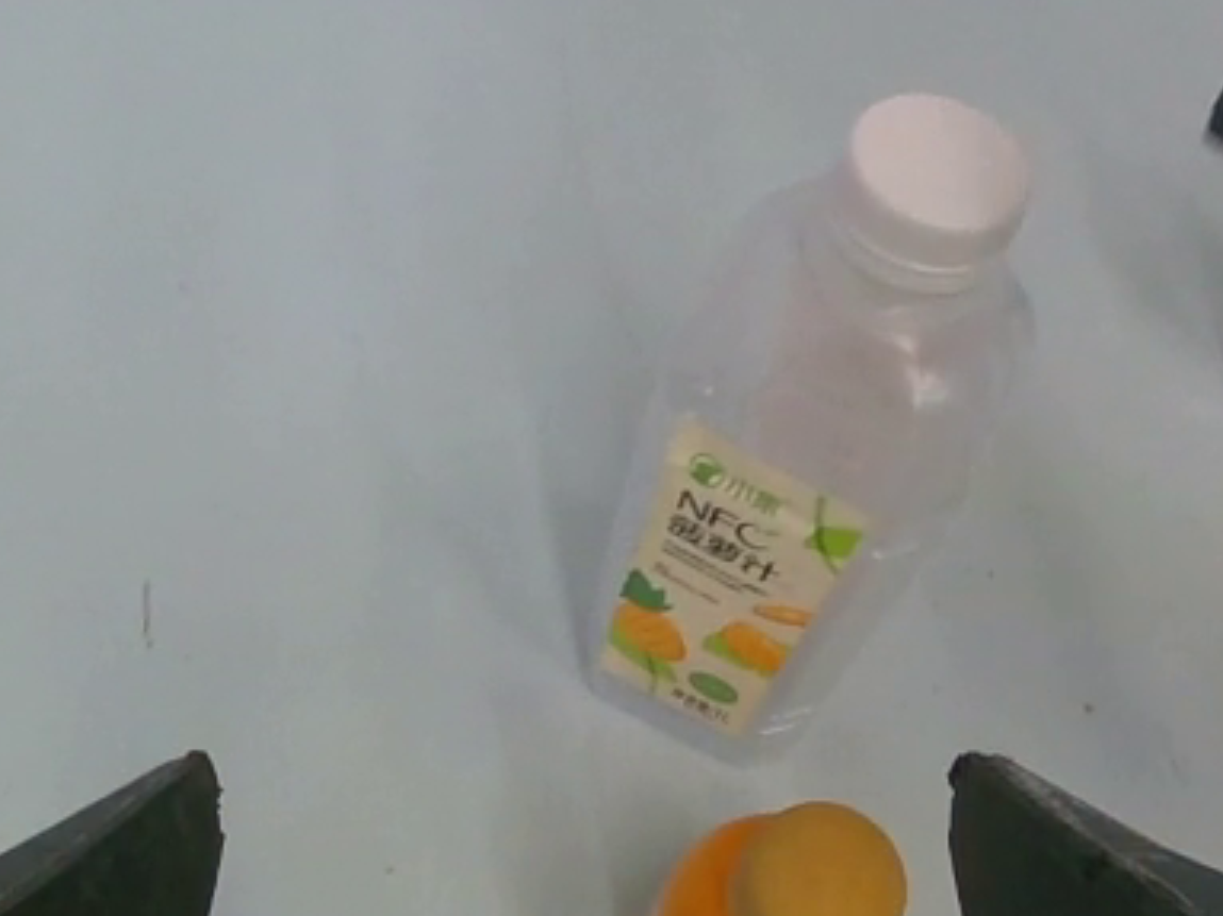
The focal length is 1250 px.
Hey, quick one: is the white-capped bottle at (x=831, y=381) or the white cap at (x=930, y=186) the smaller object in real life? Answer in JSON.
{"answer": "white cap"}
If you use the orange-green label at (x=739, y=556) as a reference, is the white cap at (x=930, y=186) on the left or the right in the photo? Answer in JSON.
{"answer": "right"}
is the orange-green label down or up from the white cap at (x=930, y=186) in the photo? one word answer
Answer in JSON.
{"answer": "down"}
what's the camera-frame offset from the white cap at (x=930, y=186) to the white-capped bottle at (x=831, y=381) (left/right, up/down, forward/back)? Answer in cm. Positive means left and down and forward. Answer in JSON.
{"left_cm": 1.5, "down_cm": 3.3, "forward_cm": 2.7}
